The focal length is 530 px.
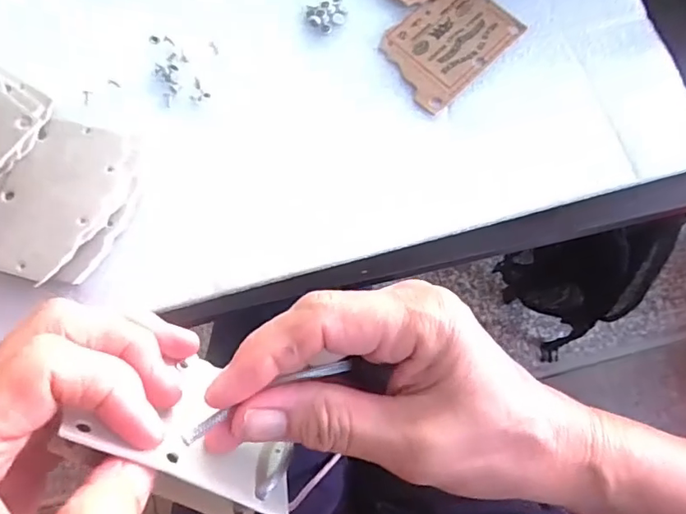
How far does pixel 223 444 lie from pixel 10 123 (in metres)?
0.190

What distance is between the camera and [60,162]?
0.874 ft

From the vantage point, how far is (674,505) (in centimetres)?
20.0

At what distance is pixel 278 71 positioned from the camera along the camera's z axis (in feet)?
0.975

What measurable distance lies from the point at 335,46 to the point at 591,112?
5.75 inches

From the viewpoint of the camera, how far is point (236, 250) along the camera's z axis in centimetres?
27.7

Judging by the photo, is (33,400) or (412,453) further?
(412,453)

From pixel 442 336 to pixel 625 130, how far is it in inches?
7.44

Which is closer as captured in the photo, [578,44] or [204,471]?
[204,471]

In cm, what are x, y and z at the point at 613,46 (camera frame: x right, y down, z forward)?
(15.3, -11.9, 30.5)

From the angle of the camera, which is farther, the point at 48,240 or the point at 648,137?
the point at 648,137

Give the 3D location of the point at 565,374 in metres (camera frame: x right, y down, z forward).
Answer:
(0.414, 0.220, 0.991)

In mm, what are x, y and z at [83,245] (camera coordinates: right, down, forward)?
(-127, -6, 254)

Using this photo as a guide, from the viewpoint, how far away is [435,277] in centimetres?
104.2

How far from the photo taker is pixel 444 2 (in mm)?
308

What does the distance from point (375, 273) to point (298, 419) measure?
0.366 feet

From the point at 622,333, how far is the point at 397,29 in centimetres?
92.9

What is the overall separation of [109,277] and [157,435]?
0.389 ft

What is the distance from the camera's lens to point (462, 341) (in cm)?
17.6

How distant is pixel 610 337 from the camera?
1032 millimetres

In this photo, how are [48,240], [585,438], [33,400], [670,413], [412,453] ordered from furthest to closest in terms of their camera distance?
[670,413] → [48,240] → [585,438] → [412,453] → [33,400]

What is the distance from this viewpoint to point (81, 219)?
253mm

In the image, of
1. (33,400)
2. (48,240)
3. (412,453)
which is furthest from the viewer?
(48,240)
